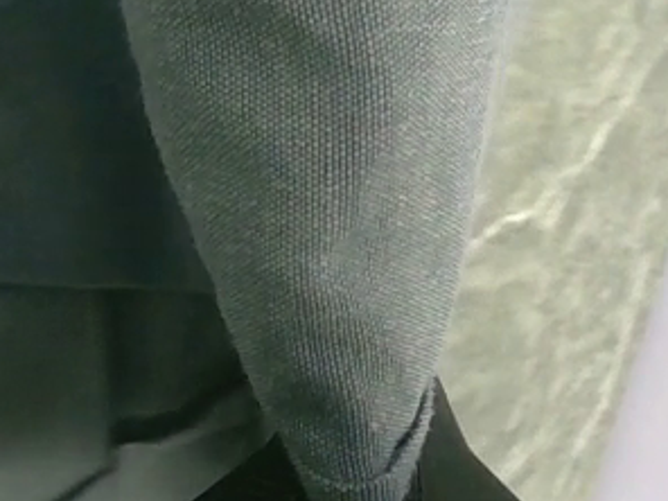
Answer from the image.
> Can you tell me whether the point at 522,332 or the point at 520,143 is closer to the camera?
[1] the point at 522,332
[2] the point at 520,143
[2]
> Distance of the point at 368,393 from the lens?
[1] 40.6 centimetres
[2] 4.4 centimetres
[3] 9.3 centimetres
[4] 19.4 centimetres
[3]
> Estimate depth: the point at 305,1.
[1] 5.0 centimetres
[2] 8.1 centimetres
[2]
